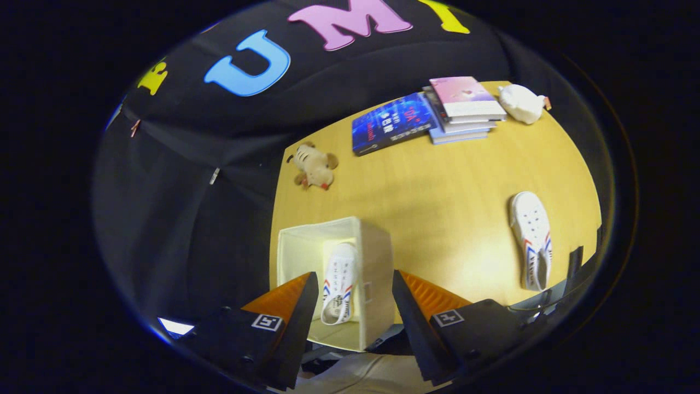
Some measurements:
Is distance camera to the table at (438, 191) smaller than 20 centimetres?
no
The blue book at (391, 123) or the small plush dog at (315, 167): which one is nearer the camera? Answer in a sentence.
Of the blue book at (391, 123) and the small plush dog at (315, 167), the lower depth value goes to the blue book.
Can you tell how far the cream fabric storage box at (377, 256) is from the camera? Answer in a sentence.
The distance between the lens and the cream fabric storage box at (377, 256) is 30.7 centimetres.
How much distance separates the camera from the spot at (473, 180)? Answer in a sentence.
Measured from the camera, the spot at (473, 180) is 34.7 centimetres away.
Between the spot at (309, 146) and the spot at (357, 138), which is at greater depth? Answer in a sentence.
Of the spot at (309, 146) and the spot at (357, 138), the one sitting further away is the spot at (309, 146).
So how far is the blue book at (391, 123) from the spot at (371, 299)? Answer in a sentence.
Taking depth into account, the blue book at (391, 123) and the spot at (371, 299) are 49.1 centimetres apart.
